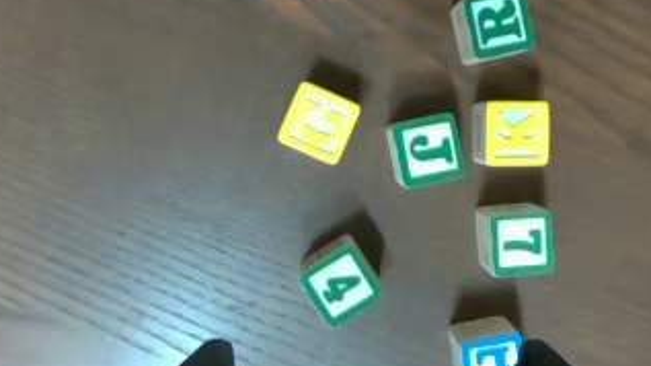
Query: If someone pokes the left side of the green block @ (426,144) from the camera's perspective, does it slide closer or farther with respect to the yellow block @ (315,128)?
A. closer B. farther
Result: B. farther
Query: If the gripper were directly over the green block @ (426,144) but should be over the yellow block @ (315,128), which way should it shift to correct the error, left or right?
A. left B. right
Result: A. left
